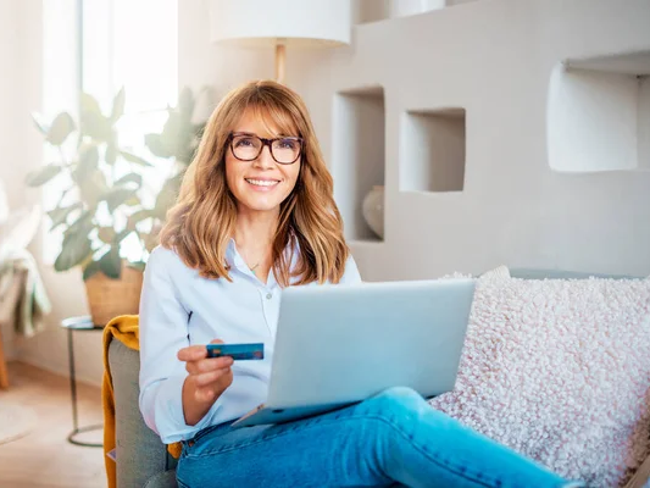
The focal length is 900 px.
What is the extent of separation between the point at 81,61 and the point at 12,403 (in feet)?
5.78

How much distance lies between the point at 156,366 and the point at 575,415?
27.3 inches

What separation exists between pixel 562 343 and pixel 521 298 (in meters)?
0.12

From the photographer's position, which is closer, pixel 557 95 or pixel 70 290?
pixel 557 95

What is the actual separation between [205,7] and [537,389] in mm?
2360

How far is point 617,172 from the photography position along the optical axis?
1.90 metres

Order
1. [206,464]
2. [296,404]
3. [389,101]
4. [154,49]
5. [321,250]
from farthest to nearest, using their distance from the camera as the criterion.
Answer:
[154,49], [389,101], [321,250], [206,464], [296,404]

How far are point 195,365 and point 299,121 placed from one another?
1.86ft

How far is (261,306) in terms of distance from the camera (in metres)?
1.66

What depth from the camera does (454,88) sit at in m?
2.27

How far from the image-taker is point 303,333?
1193 mm

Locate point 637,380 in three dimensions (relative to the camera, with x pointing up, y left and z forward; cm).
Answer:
(-21, -49, 143)

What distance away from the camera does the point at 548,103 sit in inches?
79.9

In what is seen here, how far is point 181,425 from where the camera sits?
4.94ft

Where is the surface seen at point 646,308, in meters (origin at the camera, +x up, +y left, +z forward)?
(-0.10, -0.52, 1.47)

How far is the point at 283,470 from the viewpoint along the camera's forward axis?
138 centimetres

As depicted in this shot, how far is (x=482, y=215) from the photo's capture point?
2.21 meters

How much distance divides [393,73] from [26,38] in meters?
3.02

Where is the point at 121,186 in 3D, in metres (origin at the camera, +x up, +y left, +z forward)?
(0.21, 0.75, 3.33)

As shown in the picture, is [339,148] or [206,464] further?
[339,148]

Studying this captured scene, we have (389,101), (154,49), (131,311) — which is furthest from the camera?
(154,49)

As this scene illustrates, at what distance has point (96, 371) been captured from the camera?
4241 mm

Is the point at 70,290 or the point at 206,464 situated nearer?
the point at 206,464
